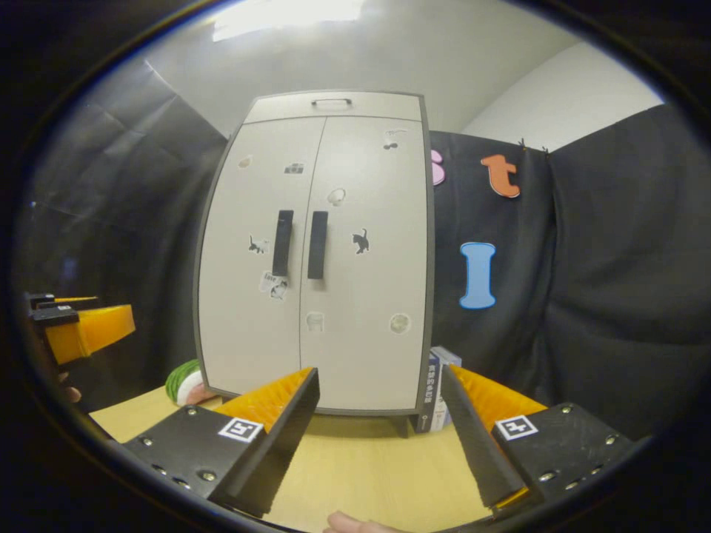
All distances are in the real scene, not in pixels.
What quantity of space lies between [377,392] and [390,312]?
204 millimetres

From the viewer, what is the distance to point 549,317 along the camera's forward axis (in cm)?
83.0

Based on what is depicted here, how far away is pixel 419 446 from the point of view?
1.302 feet

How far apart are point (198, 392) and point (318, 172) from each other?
0.72m

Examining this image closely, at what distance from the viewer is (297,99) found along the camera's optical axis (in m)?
0.52

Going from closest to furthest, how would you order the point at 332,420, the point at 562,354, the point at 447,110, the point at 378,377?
the point at 378,377
the point at 332,420
the point at 562,354
the point at 447,110

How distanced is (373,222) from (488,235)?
0.68 metres

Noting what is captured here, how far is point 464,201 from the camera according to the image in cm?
93.1

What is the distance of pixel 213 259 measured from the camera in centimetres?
46.8

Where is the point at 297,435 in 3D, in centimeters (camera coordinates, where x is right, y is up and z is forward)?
(-3.3, -9.7, 9.0)

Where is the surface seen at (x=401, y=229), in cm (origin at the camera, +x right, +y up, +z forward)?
(9.4, 8.7, 48.1)

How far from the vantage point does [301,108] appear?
51.9 cm

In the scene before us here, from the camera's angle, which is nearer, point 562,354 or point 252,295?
point 252,295

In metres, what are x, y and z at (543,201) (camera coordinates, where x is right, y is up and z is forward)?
(0.910, 0.375, 0.856)

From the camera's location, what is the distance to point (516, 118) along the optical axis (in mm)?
1154

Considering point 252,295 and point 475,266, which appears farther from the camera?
point 475,266

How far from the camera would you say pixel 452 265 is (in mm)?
918

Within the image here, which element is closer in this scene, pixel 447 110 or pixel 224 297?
pixel 224 297

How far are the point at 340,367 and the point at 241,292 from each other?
27.2 cm

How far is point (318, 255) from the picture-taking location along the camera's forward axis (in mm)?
463

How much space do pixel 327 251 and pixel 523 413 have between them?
444mm

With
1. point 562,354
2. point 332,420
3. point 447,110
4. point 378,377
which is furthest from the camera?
point 447,110

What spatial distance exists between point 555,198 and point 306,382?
4.416 ft
